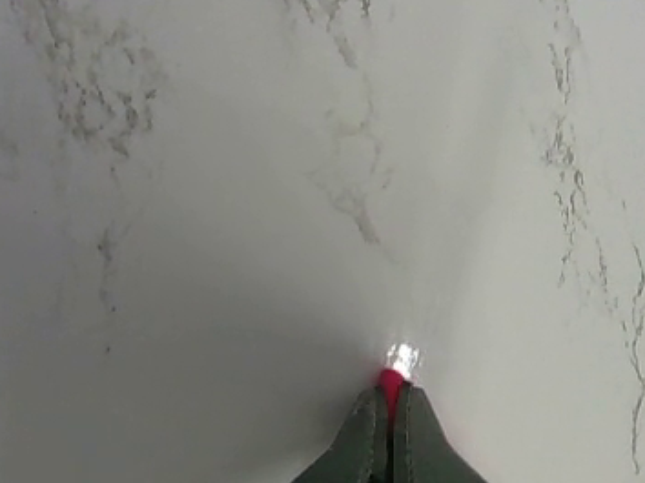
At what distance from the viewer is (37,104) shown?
11.3 cm

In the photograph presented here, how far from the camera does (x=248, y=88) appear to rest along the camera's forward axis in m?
0.128

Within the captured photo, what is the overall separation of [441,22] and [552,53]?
0.104 ft

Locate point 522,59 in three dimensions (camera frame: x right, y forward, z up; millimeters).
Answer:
(44, 156, 40)

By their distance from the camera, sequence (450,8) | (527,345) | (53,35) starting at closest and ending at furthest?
(53,35), (450,8), (527,345)

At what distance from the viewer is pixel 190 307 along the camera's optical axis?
12.8 centimetres

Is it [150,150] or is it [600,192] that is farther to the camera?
[600,192]

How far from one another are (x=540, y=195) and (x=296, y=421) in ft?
0.251

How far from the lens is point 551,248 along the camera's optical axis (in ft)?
0.551

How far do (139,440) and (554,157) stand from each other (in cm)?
10.9

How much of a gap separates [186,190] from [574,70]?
95 mm

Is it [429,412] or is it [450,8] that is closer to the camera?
[429,412]

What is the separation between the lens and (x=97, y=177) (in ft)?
0.389

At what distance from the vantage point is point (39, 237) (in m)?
0.116

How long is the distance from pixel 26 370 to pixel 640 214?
0.487ft

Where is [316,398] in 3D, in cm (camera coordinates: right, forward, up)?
(-0.1, 14.2, -3.2)

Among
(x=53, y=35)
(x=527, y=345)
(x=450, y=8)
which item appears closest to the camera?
(x=53, y=35)

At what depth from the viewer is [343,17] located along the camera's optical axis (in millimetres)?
135

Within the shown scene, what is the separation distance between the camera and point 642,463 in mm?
197

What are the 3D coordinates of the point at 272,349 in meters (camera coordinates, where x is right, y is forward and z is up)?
(-0.009, 0.136, -0.021)

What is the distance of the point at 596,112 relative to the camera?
169mm

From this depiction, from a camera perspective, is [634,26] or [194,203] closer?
[194,203]
